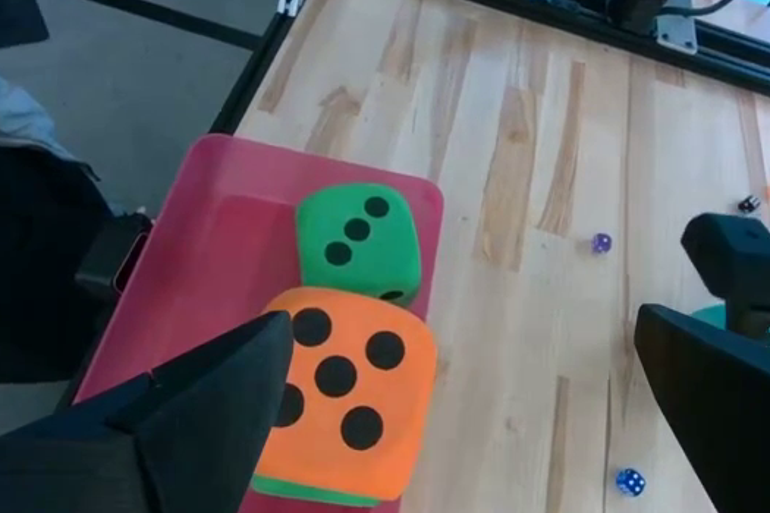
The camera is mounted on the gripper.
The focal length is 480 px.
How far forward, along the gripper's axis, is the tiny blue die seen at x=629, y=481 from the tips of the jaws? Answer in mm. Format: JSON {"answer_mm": 173}
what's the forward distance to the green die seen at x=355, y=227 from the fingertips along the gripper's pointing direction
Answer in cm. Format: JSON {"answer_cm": 20.3}
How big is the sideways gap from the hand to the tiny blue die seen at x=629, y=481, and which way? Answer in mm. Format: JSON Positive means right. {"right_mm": 136}
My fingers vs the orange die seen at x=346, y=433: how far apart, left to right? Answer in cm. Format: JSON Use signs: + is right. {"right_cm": -4.3}
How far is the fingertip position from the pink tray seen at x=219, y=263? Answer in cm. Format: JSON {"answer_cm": 31.3}
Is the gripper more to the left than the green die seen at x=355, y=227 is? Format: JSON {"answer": false}
